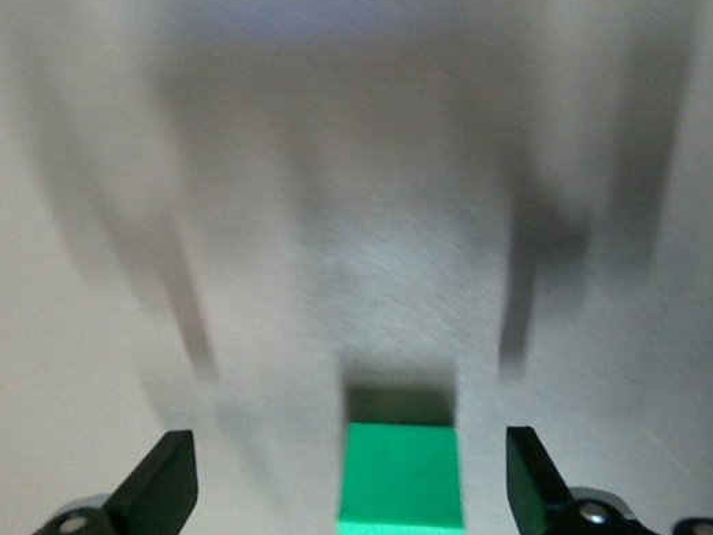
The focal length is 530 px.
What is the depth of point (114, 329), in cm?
16.5
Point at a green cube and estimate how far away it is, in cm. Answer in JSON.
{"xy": [400, 522], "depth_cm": 14.4}
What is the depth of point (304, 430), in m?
0.185
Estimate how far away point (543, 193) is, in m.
0.138
